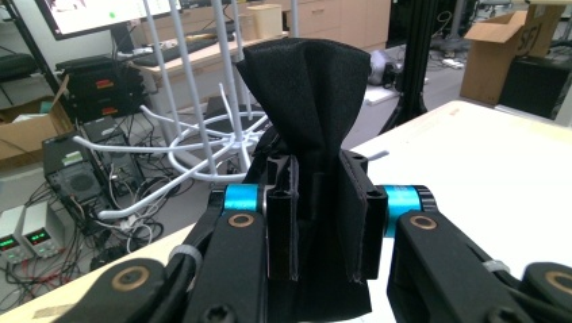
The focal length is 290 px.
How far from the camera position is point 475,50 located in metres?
2.02

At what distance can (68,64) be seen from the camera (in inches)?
82.95

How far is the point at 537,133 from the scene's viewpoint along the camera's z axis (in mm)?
594

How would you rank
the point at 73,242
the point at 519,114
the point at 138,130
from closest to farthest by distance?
the point at 73,242
the point at 519,114
the point at 138,130

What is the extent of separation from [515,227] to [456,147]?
0.20 m

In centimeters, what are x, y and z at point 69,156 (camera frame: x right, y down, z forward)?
(-92.1, -2.3, 124.2)

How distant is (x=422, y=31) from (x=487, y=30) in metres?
0.99

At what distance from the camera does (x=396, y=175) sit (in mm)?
494

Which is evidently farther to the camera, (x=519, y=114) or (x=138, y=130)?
(x=138, y=130)

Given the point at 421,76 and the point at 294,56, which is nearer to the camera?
the point at 294,56

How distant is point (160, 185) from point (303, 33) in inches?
80.24

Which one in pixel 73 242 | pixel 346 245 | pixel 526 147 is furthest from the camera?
pixel 73 242

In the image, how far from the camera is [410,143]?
0.57 meters

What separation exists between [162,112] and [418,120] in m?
1.44

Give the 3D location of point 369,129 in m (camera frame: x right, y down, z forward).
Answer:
(0.562, -0.218, 1.967)

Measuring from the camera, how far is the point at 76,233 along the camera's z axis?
1.37m

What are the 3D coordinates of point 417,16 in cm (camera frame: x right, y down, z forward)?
(58.4, -64.4, 129.4)

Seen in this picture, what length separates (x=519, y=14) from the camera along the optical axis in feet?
6.42

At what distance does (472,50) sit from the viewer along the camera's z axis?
2036 millimetres

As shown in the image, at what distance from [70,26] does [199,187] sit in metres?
0.92

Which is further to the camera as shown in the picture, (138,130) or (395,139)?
(138,130)

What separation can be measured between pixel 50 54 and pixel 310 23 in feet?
7.19

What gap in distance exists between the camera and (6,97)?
2155 mm
